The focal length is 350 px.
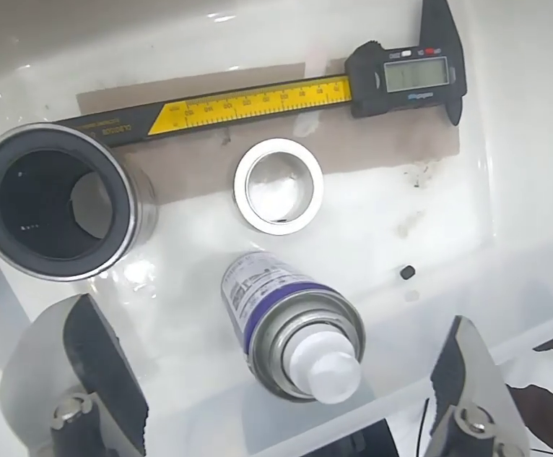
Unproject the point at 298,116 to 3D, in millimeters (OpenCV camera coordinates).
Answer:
(12, -61, 206)

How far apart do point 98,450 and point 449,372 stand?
98 millimetres

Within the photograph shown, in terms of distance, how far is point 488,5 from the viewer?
0.236m

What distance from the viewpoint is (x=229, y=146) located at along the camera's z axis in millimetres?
197

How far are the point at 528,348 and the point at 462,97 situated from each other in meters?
0.154

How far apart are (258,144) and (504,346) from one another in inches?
5.93

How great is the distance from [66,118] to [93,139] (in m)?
0.080

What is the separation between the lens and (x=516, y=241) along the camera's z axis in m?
0.253

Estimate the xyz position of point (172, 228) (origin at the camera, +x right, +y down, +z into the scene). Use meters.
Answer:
(-0.056, 0.000, 0.191)

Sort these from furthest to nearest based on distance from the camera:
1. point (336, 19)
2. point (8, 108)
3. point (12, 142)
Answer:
1. point (336, 19)
2. point (8, 108)
3. point (12, 142)

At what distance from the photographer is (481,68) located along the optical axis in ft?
0.776

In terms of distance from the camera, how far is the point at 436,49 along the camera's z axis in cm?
21.0

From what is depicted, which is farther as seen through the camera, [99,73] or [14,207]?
[99,73]

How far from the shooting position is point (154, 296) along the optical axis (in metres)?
0.190

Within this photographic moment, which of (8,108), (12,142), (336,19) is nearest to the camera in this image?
(12,142)

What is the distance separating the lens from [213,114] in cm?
18.7

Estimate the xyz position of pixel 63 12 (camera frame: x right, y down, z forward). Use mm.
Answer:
(-99, -100, 175)

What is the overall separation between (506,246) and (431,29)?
0.152 meters

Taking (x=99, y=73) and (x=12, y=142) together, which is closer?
(x=12, y=142)

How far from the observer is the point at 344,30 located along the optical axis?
21.0 centimetres

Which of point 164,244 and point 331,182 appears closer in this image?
point 164,244

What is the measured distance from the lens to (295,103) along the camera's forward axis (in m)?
0.195

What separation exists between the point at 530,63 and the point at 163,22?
0.234 metres
